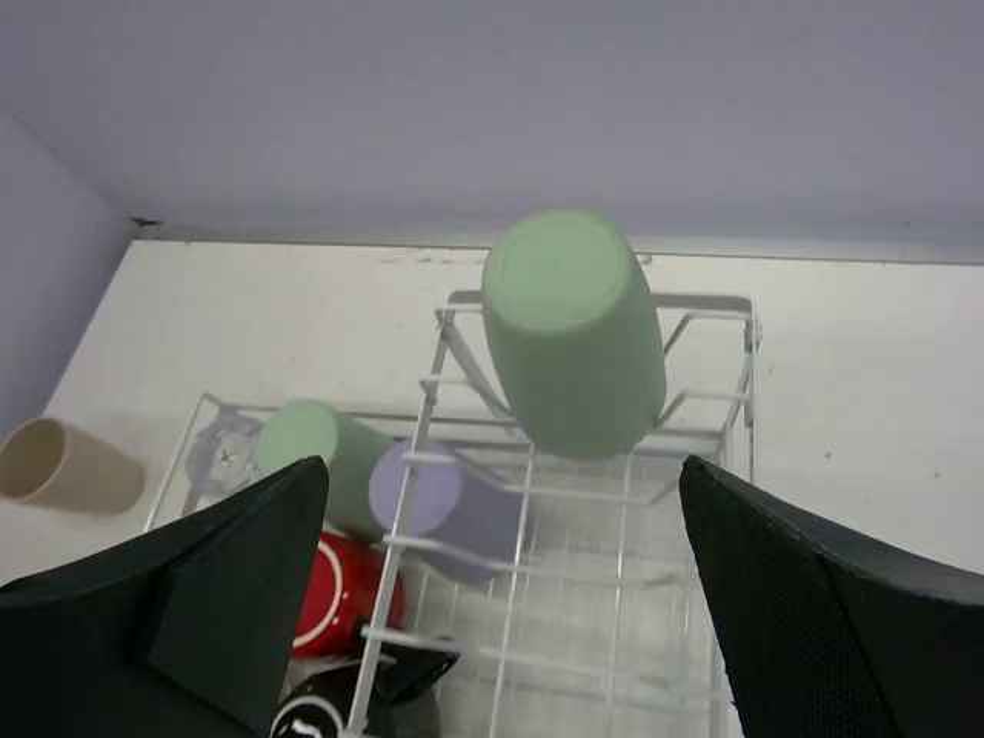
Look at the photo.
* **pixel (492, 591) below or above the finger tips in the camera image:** below
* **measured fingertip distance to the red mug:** 11.1 in
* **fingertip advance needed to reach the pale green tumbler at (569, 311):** 2.4 in
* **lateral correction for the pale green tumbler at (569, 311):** right
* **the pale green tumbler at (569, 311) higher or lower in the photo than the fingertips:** higher
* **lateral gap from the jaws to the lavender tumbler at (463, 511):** left: 0.9 in
